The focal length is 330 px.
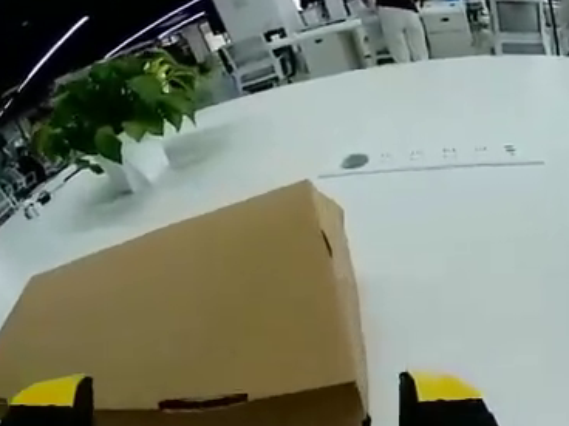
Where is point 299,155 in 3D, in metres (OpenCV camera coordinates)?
(0.024, -0.090, 0.499)

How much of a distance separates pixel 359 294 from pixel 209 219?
12.8 centimetres

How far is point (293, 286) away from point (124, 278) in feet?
0.396

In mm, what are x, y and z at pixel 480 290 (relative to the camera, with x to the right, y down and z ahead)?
(148, 54, 207)

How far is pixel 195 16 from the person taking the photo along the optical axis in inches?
199.83

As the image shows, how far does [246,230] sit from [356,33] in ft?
10.842

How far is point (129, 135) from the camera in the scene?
1.690 ft

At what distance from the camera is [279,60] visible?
3.108 meters

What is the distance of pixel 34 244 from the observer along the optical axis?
0.645m

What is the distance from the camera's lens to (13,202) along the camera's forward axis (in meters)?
4.026

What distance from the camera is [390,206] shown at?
32.4cm

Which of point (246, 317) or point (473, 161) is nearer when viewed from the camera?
point (246, 317)

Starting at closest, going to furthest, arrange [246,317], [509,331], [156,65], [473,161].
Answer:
[246,317] → [509,331] → [473,161] → [156,65]

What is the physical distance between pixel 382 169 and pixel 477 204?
5.25 inches

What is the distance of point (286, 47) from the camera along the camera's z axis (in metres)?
3.177

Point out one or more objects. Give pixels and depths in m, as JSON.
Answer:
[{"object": "box", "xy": [197, 314], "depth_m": 0.149}, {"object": "plant", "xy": [119, 105], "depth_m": 0.521}]

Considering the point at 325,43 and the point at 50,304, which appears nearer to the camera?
the point at 50,304

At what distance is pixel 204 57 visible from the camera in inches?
214.61
